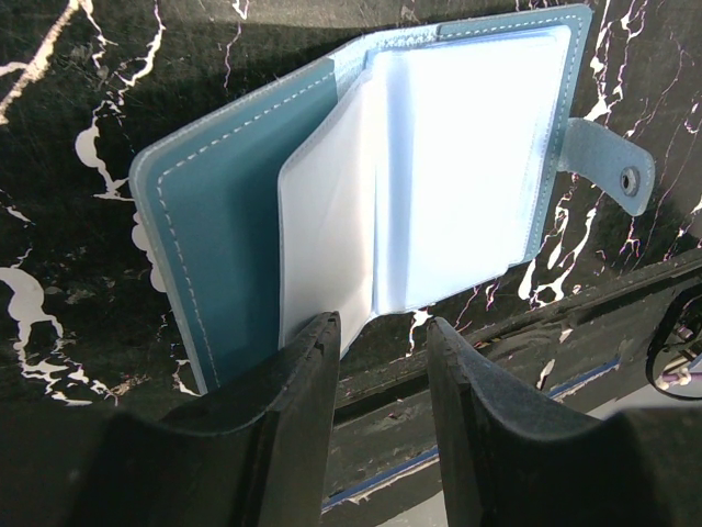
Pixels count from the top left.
[INFO] the wallet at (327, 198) L/R of the gripper: Left.
[INFO] jaw tips to the wallet forward along the tool axis: 2.0 centimetres.
